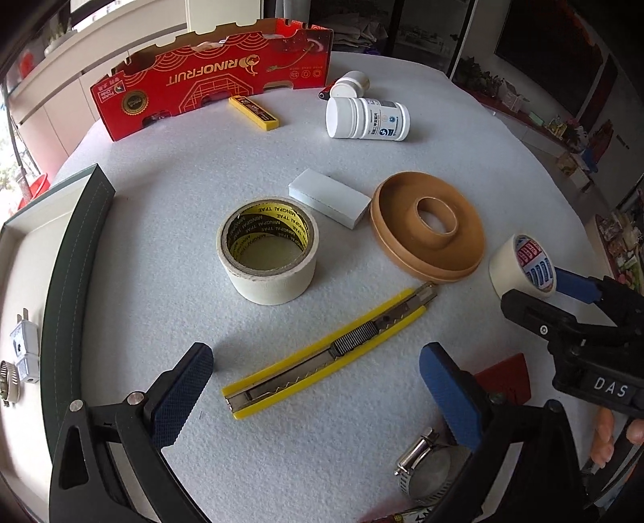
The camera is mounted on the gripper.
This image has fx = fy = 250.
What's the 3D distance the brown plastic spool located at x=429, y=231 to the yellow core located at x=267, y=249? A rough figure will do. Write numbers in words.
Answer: ninety-five millimetres
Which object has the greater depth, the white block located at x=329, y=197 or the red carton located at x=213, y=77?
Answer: the red carton
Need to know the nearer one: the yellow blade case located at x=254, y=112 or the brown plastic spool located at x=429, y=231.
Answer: the brown plastic spool
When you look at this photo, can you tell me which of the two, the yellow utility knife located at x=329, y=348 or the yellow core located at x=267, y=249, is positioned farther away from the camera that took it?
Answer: the yellow core
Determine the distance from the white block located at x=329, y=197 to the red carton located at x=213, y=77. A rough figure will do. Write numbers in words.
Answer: two hundred eighteen millimetres
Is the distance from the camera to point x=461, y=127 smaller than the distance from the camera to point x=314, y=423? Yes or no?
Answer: no
